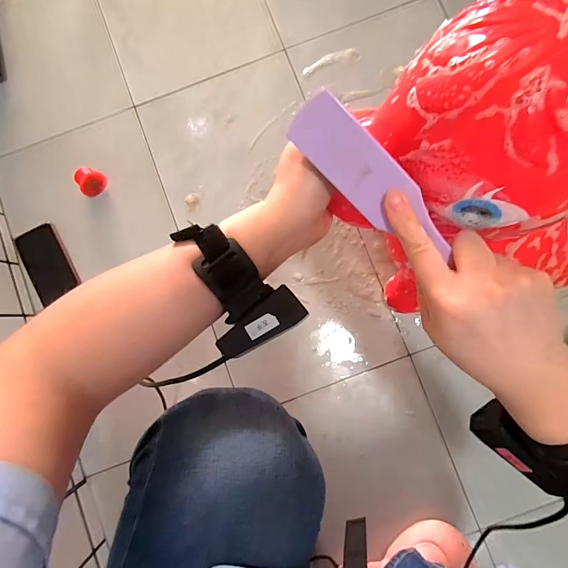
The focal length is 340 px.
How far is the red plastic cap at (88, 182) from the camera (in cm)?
61.0
